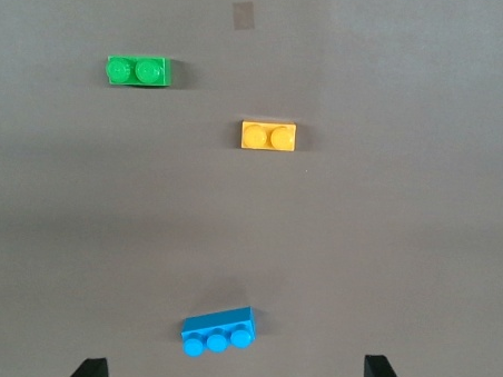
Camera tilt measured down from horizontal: 77 degrees
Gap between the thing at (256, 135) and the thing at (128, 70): 0.093 metres
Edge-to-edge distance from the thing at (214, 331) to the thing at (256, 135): 0.220 metres
